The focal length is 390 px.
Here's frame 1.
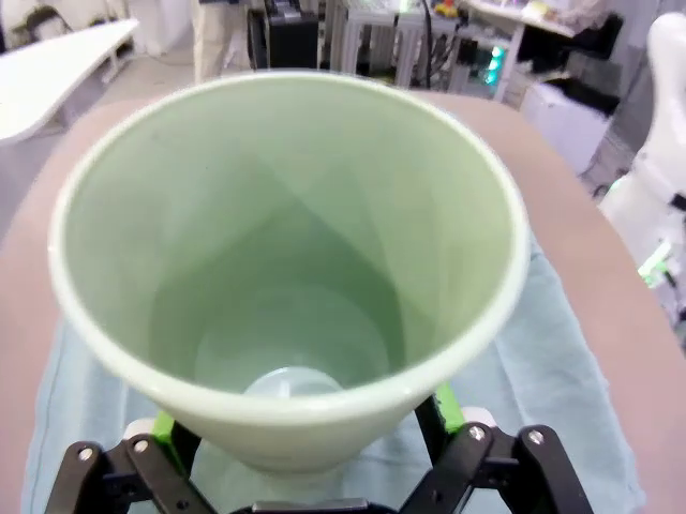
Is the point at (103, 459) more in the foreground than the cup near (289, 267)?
Yep
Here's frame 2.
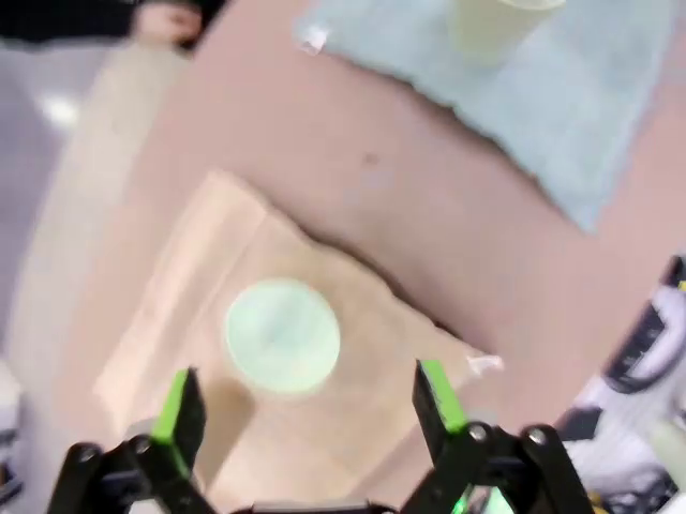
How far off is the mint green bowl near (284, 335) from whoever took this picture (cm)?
36.9
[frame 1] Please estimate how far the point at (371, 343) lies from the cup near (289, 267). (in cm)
4.7
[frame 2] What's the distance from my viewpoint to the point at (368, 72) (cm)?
36.4
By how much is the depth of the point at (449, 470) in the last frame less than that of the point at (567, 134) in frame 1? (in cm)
160.1
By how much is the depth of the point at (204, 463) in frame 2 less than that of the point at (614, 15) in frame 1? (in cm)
131.2
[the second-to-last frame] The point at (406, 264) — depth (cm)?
12.8
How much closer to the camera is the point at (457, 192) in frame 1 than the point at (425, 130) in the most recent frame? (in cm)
26.6
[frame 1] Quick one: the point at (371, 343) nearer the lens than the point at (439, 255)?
Nope
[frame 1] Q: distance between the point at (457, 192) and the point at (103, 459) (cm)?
11.9
